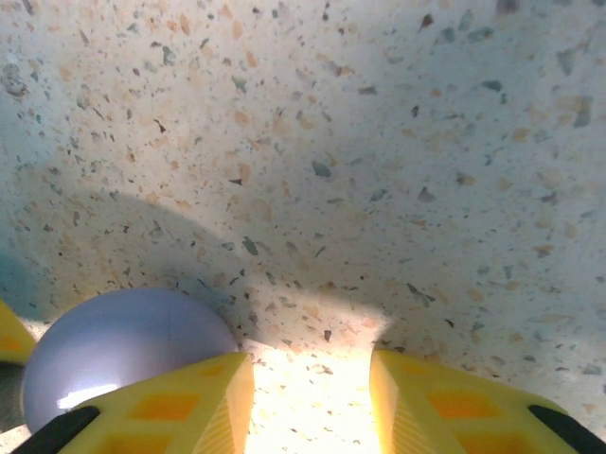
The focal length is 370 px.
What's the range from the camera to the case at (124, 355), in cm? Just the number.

8.0

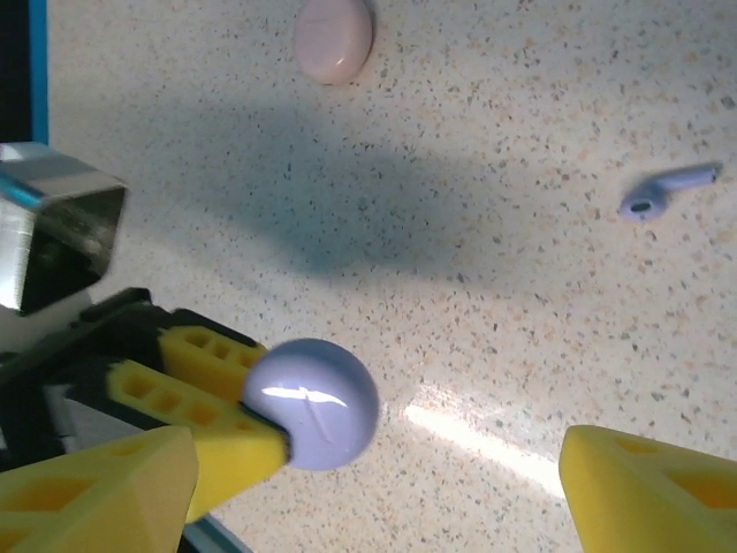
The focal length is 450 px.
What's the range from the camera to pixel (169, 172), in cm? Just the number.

37.1

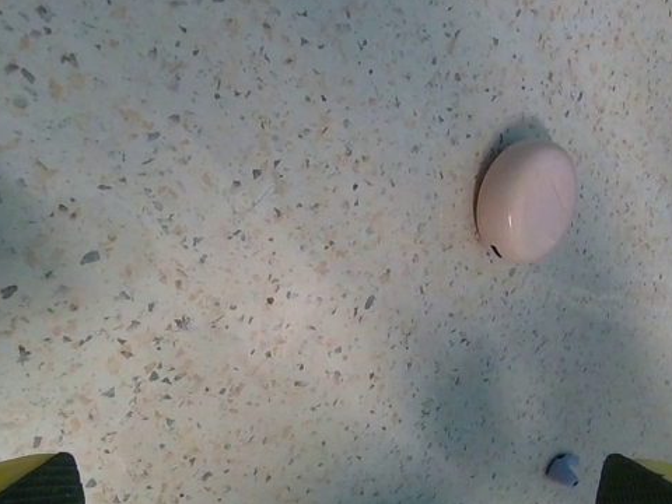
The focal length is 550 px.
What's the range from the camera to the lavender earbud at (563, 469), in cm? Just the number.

30.7

